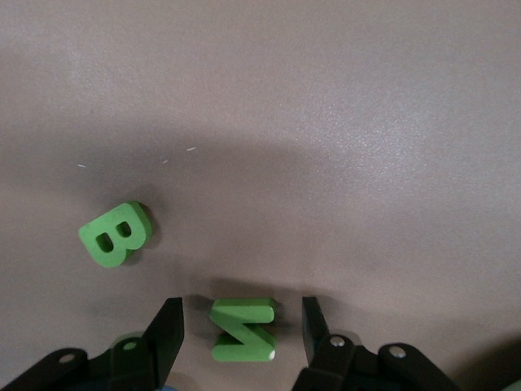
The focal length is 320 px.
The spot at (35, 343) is 0.0 cm above the table.
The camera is 15.0 cm above the table.
